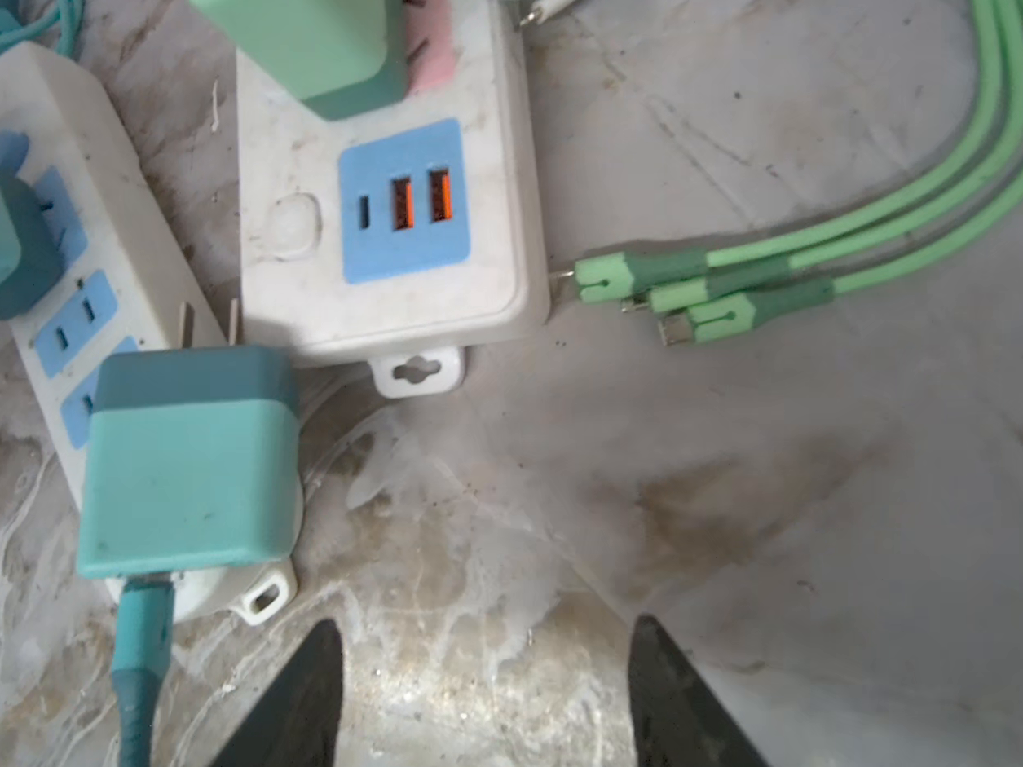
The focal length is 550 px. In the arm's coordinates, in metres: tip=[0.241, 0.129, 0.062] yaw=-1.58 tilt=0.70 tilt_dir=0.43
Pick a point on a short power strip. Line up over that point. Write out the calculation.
Short power strip: at (2, 87)
Going straight down, the gripper lands at: (552, 578)
Gap right in the image ≈ -0.184 m
Gap up in the image ≈ 0.142 m
Image right, in the arm's axes = (cos(yaw), sin(yaw)) = (cos(-1.58), sin(-1.58)) = (-0.009, -1.000)
Image up, in the arm's axes = (-sin(yaw), cos(yaw)) = (1.000, -0.009)
Move = gap right · image right + gap up · image up = -0.184 · (-0.009, -1.000) + 0.142 · (1.000, -0.009) = (0.144, 0.183) m
Goal = tip + move = (0.241, 0.129) + (0.144, 0.183) = (0.385, 0.312) m
Distance to move = √(0.144² + 0.183²) = 0.233 m
Lined up to begin with (within 0.02 m)? 0.233 ≥ 0.02, so no
